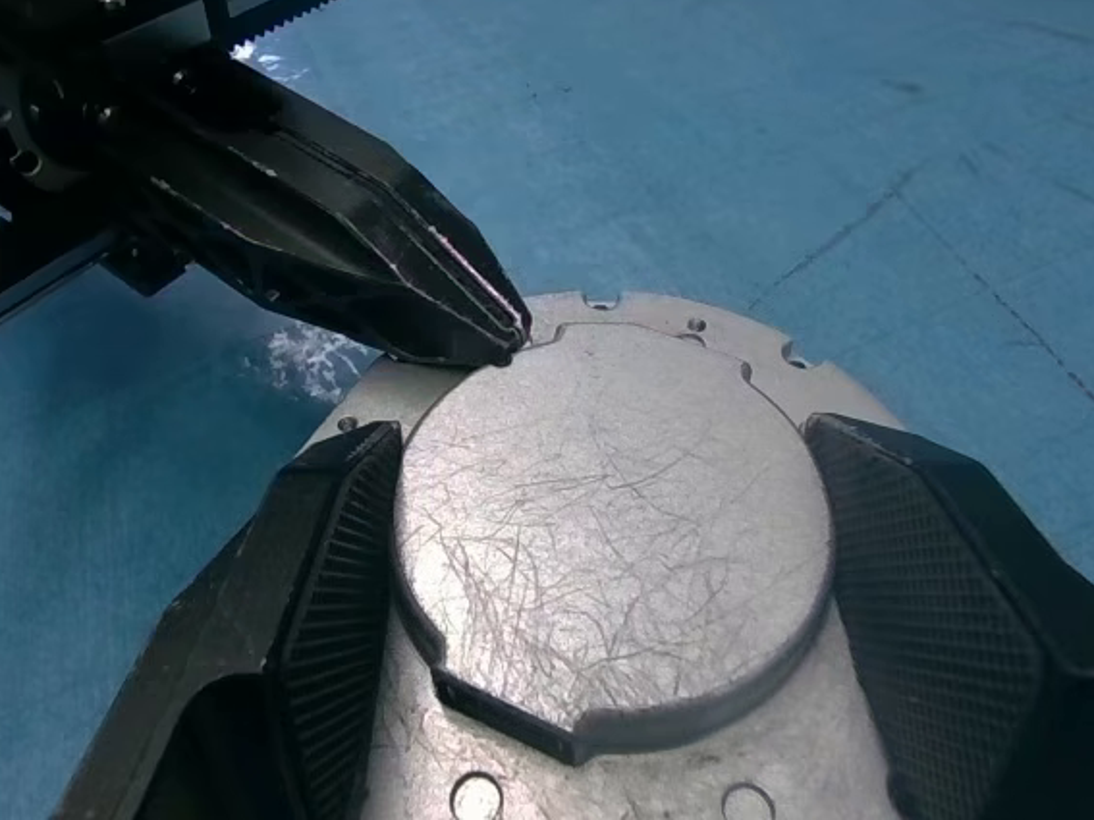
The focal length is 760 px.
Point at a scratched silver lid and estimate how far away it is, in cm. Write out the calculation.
Pixel: (614, 525)
Opposite edges: (413, 634), (804, 450)
Span in the image = sqrt((804 - 413)^2 + (634 - 450)^2) = 432 px
Actual span: about 5.3 cm
Depth = focal length * actual span / span in the image = 760 * 5.3 / 432 = 9.3 cm
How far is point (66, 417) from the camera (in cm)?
16.7
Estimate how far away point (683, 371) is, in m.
0.105
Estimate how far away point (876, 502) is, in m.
0.085
